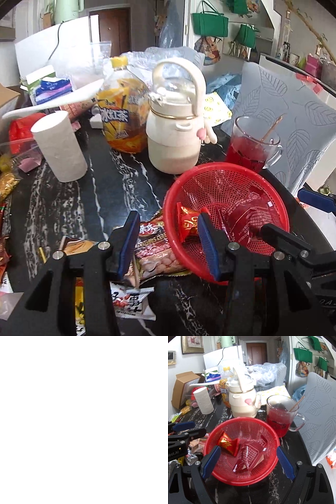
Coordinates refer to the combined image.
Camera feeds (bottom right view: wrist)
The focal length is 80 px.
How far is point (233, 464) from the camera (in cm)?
18.9
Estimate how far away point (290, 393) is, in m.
1.681
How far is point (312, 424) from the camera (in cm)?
34.8
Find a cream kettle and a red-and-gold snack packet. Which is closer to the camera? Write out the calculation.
Cream kettle: at (243, 402), depth ≈ 23.0 cm
Red-and-gold snack packet: at (227, 444), depth ≈ 19.7 cm
Compare the depths: 19.7 < 23.0
Closer: red-and-gold snack packet
